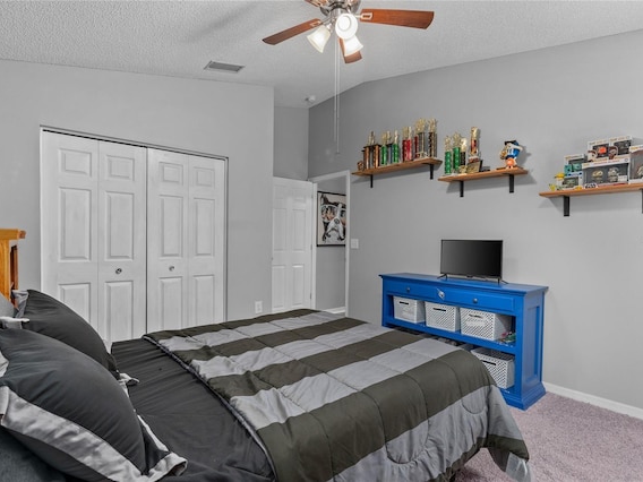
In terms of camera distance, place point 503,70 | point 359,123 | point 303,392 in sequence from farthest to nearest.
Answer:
1. point 359,123
2. point 503,70
3. point 303,392

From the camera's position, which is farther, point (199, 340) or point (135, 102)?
point (135, 102)

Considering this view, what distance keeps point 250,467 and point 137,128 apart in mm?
3266

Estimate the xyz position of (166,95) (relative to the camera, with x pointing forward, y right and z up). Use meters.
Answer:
(3.61, -1.46, 1.38)

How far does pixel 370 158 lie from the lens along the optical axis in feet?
14.1

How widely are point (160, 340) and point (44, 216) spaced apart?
1.86m

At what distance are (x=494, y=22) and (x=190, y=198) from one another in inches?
118

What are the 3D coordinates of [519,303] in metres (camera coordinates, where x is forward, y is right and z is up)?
(2.85, 1.47, -0.47)

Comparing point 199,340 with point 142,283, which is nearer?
point 199,340

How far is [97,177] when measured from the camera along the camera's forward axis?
130 inches

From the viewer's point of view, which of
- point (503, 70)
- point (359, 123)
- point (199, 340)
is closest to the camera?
point (199, 340)

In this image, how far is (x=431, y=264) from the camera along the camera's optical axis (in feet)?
12.8

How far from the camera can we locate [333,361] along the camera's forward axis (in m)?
1.70

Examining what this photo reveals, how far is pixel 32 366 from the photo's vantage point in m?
0.89

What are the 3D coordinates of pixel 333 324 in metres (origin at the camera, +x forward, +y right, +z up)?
(2.36, 0.07, -0.51)

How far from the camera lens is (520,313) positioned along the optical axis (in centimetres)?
284

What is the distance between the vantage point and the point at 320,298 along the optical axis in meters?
5.70

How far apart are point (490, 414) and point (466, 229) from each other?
2.14 meters

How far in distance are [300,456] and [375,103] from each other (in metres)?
4.05

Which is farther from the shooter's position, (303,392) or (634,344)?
(634,344)

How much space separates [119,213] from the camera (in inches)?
134

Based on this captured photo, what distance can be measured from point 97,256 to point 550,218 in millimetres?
3812

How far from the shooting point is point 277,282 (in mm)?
5164
